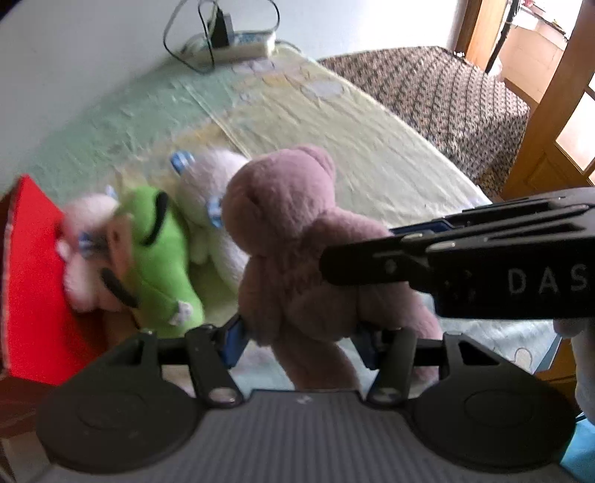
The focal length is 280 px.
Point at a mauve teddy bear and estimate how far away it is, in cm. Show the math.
Pixel: (293, 237)
Edge pixels: (252, 160), (349, 337)
Apparent size = √((349 − 252)² + (337 − 160)²) = 202 px
Actual size ≈ 9.1 cm
Depth = focal length × actual size ÷ apparent size = 280 × 9.1 ÷ 202 = 12.6 cm
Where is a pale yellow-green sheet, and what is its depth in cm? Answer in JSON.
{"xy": [334, 126], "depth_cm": 32.6}
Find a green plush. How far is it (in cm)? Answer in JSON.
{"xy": [160, 260], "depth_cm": 17.6}
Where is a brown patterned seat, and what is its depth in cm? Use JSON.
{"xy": [446, 97], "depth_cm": 58.9}
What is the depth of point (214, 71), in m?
0.41
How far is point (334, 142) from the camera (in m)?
0.31
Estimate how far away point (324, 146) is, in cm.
30.7
